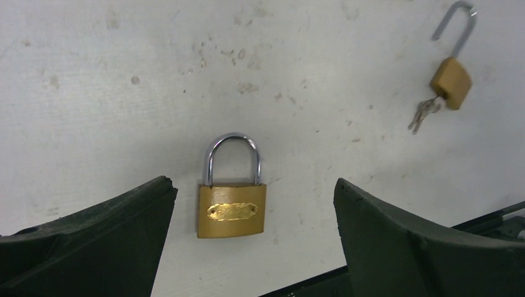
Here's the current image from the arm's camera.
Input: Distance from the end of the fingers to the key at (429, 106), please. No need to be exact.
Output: about 0.32 metres
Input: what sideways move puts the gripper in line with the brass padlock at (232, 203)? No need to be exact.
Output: left: 0.02 metres
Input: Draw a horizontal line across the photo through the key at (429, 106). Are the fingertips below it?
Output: yes
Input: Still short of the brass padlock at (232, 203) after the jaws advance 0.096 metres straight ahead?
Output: no
